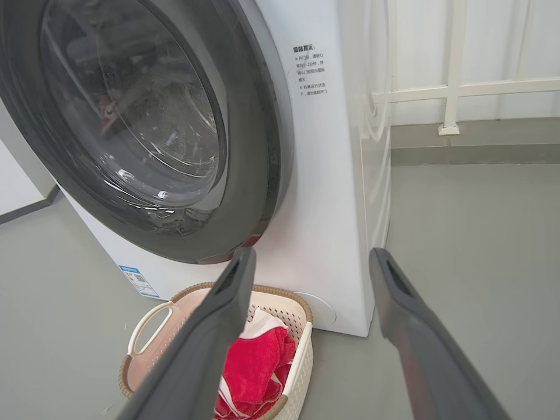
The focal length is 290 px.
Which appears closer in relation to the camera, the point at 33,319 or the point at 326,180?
the point at 326,180

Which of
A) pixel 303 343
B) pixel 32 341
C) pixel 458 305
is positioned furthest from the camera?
pixel 32 341

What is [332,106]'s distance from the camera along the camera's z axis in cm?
30.0

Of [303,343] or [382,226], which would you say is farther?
[382,226]

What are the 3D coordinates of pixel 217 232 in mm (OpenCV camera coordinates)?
(-93, 34, 432)

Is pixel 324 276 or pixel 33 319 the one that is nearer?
pixel 324 276

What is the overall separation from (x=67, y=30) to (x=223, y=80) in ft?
0.807

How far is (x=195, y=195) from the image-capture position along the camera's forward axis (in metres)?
0.459

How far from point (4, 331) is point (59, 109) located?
29.46 inches

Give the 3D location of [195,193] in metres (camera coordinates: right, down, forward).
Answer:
(-0.134, -0.025, 0.461)

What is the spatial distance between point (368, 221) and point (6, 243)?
1600 mm

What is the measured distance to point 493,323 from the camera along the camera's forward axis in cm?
47.5

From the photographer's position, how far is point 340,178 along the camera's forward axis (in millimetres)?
343

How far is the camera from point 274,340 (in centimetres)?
46.0

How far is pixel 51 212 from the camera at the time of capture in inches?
58.24

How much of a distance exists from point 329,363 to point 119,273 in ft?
2.334

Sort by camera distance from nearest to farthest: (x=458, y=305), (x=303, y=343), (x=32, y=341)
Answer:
1. (x=303, y=343)
2. (x=458, y=305)
3. (x=32, y=341)

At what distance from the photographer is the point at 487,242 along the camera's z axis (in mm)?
635

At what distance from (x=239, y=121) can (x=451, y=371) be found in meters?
0.301

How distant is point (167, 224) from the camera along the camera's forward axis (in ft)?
1.617

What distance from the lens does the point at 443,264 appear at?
24.15 inches

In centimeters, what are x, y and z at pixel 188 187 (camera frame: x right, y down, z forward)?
(-15.2, -3.7, 48.5)

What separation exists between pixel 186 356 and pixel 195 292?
0.539 m
